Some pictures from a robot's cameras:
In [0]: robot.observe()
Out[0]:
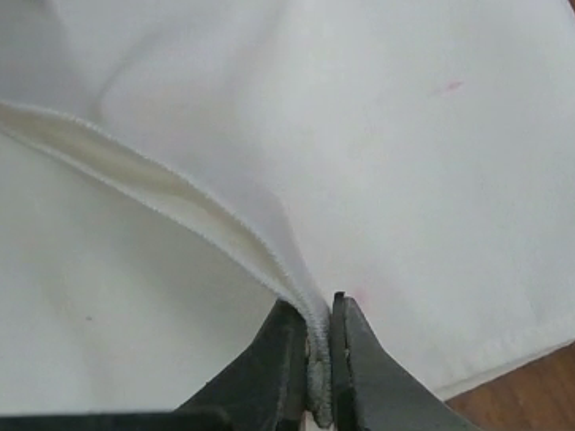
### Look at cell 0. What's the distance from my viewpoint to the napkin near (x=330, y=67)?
~23.5 cm

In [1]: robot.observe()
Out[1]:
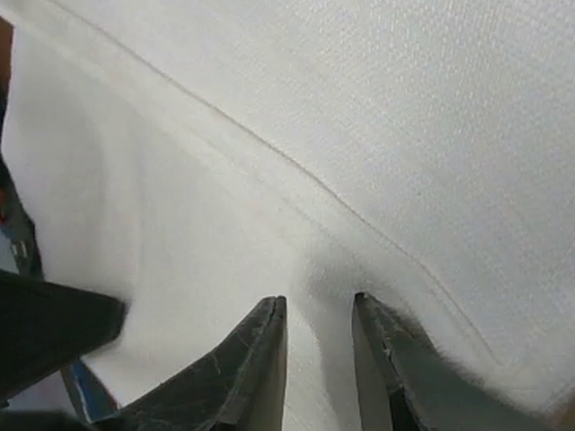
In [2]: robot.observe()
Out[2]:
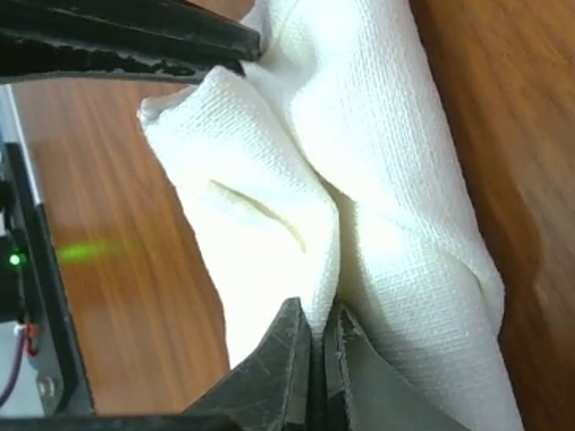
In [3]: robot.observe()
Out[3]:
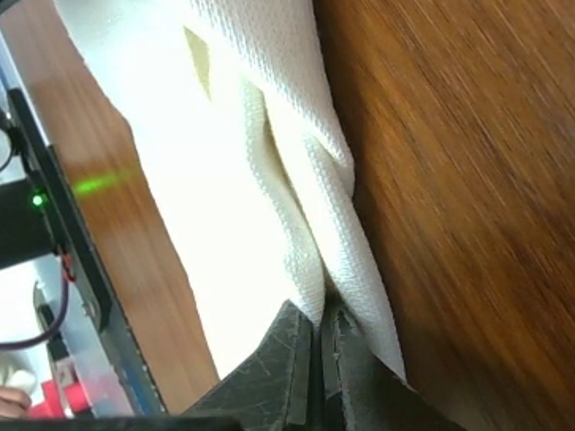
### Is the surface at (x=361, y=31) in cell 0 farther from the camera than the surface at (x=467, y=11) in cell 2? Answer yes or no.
Yes

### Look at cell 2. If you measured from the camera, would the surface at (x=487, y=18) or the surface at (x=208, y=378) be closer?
The surface at (x=487, y=18)

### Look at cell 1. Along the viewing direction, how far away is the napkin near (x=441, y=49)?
~10.6 cm

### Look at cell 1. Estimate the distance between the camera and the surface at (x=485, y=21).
~9.6 cm

